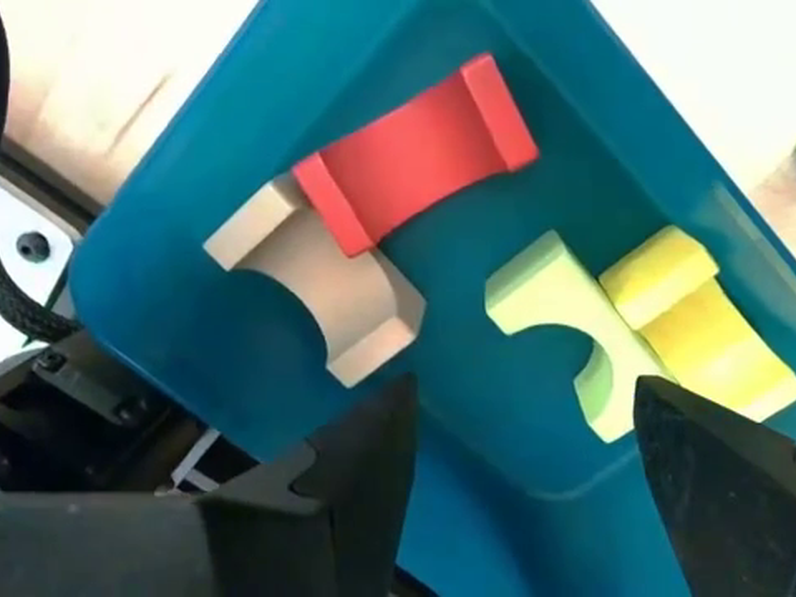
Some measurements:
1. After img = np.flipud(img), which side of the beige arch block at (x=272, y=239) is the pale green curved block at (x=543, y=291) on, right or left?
right
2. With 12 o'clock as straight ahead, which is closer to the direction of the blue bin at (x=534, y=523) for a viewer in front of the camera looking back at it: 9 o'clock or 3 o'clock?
9 o'clock
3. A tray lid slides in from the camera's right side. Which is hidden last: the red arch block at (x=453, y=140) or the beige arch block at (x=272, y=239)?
the beige arch block
